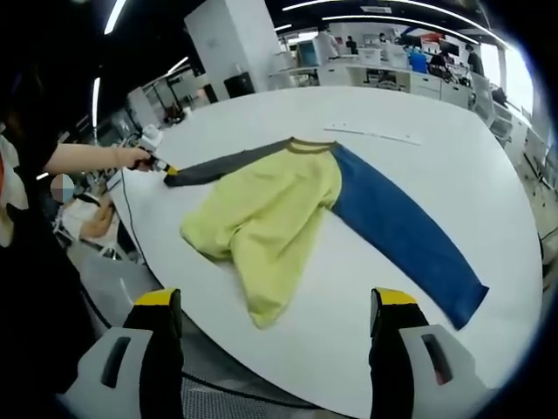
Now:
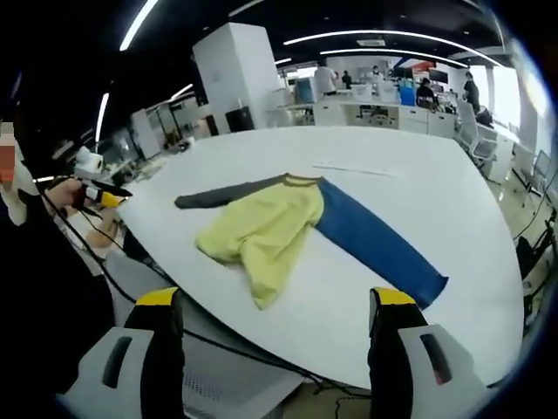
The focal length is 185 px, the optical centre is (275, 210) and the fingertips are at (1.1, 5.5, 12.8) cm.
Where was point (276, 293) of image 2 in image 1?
[278, 307]
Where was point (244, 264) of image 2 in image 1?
[237, 266]
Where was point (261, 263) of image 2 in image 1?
[259, 263]
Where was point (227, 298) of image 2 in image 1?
[218, 309]
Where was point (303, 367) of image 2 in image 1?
[308, 401]
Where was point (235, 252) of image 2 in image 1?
[225, 248]
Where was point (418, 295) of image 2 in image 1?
[454, 310]
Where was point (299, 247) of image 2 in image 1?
[311, 238]
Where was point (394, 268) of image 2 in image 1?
[430, 271]
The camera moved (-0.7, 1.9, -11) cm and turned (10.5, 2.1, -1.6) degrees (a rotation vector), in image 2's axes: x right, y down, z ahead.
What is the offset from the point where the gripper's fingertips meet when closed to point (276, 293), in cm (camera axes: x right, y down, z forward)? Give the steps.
In image 1: (278, 307)
Lens distortion: small
Corrected for the turn = (278, 307) rotated by (-10.5, -2.1, 1.6) degrees = (268, 355)
Parallax in y = 355 − 293 = 62 px
Pixels from centre = 355 − 210 = 145 px
Depth = (focal length × move down − pixels from centre × move ahead) / parallax = (185 × 1.9 − 145 × (-11)) / 62 = (351.5 − (-1595)) / 62 = 1946.5 / 62 = 31.4 cm
Right of the camera ≈ 0.0 cm
Down from the camera ≈ 15.2 cm
Offset = (right, down, depth) − fingertips = (0.0, 15.2, 31.4) − (1.1, 5.5, 12.8) = (-1.1, 9.7, 18.6) cm
Between the fingers? no
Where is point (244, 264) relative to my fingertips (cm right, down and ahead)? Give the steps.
In image 1: (237, 266)
Lens distortion: small
Corrected for the turn = (237, 266) rotated by (-10.5, -2.1, 1.6) degrees = (224, 305)
Parallax in y = 305 − 264 = 41 px
Pixels from centre = 305 − 210 = 95 px
Depth = (focal length × move down − pixels from centre × move ahead) / parallax = (185 × 1.9 − 95 × (-11)) / 41 = (351.5 − (-1045)) / 41 = 1396.5 / 41 = 34.1 cm
Right of the camera ≈ -6.0 cm
Down from the camera ≈ 10.5 cm
Offset = (right, down, depth) − fingertips = (-6.0, 10.5, 34.1) − (1.1, 5.5, 12.8) = (-7.1, 5.0, 21.3) cm
Between the fingers? no
